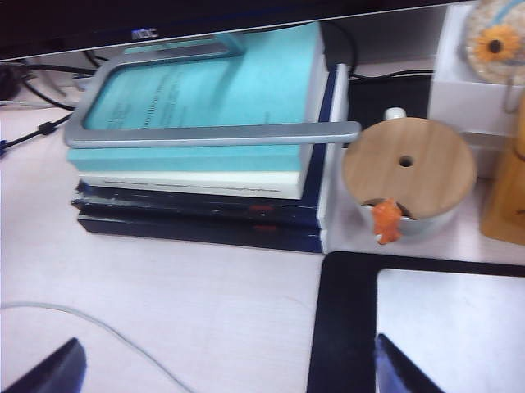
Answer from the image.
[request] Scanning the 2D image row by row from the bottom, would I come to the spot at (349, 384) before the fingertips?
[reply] yes
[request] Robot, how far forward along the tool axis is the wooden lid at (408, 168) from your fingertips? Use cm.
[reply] 21.3 cm
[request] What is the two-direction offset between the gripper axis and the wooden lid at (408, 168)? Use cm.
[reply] 12.0 cm right and 6.0 cm down
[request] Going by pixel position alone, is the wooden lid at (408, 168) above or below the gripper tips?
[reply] above
